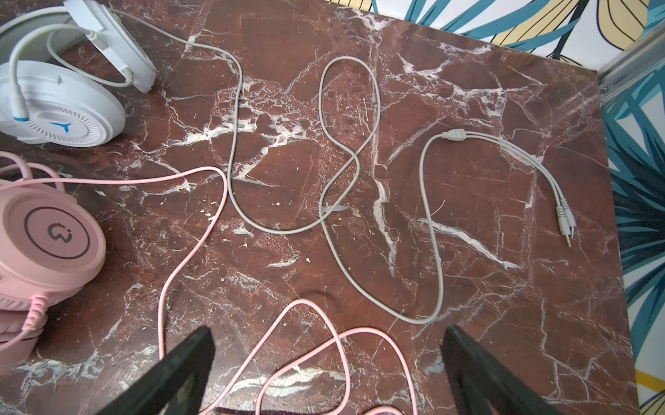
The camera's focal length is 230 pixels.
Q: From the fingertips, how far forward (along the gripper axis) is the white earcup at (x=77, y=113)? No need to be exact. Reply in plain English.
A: Approximately 204mm.
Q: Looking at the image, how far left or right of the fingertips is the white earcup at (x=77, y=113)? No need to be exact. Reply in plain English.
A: Roughly 263mm to the left.
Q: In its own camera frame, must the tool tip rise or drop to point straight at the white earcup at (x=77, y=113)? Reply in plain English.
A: That's a move up.
